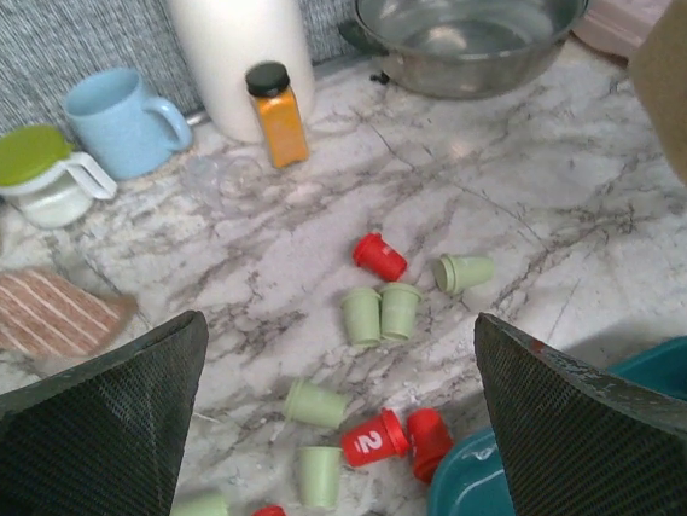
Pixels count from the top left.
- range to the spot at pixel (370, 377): 0.380 m.
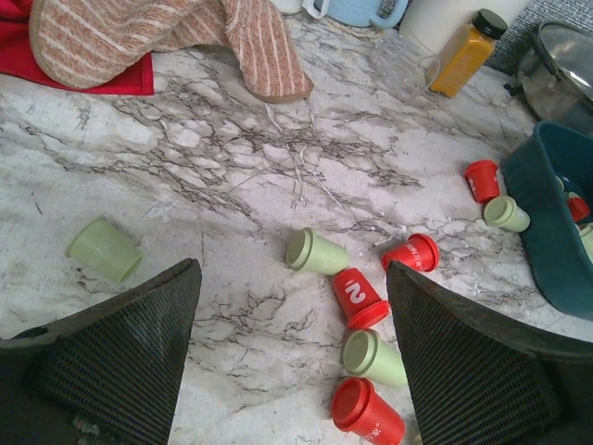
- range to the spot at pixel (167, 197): 0.289 m.
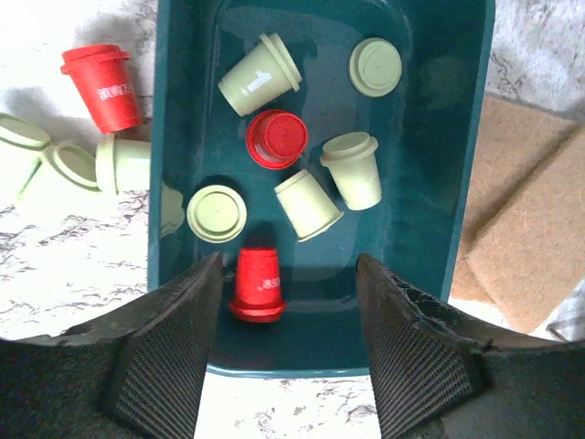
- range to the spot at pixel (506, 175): 0.261 m.
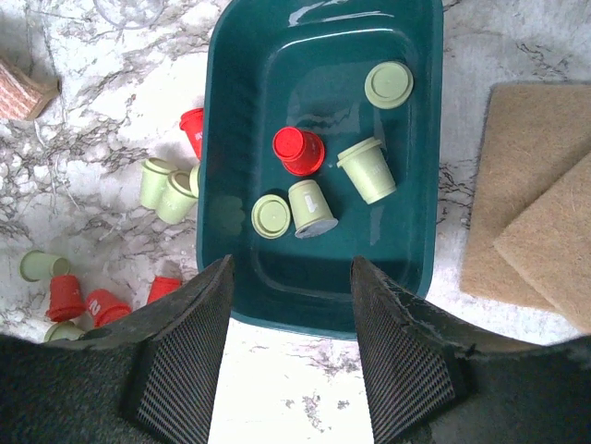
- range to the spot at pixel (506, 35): 0.256 m.
